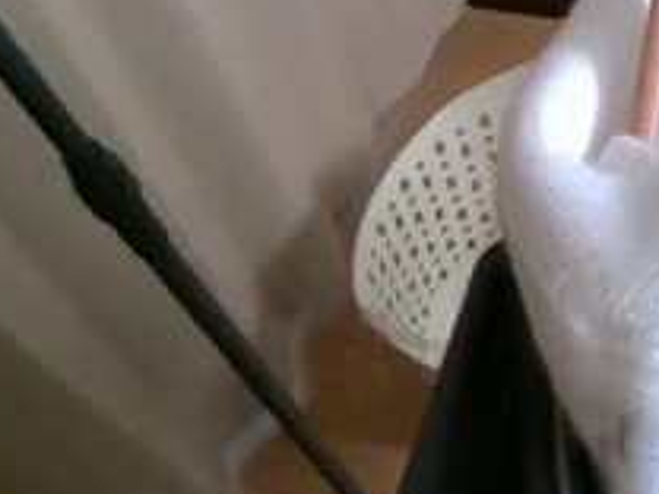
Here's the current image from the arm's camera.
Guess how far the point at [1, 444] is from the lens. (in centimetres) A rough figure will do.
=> 98 centimetres
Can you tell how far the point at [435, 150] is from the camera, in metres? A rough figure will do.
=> 1.29 metres
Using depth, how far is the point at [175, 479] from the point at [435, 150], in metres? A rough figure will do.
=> 0.50 metres
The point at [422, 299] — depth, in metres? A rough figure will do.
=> 1.28 metres
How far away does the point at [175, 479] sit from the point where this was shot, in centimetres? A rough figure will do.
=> 120 centimetres
